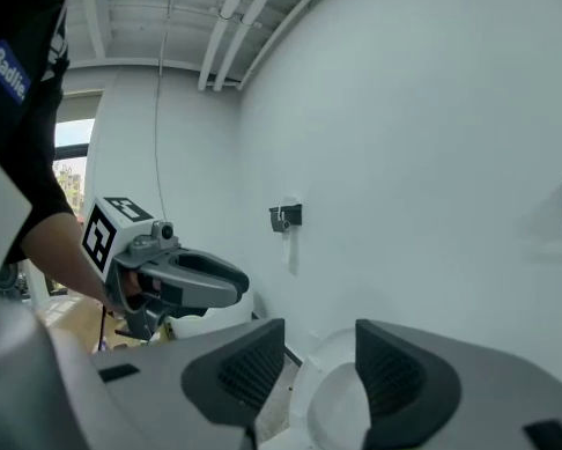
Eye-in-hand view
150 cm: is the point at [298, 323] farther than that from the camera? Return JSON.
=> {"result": false}
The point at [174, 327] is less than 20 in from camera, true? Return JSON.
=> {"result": false}
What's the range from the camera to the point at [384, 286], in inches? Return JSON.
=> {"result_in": 20.7}
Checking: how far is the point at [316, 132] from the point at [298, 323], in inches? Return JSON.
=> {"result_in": 44.4}
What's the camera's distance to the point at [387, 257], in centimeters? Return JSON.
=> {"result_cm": 51.5}
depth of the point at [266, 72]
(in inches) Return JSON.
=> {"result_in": 52.2}
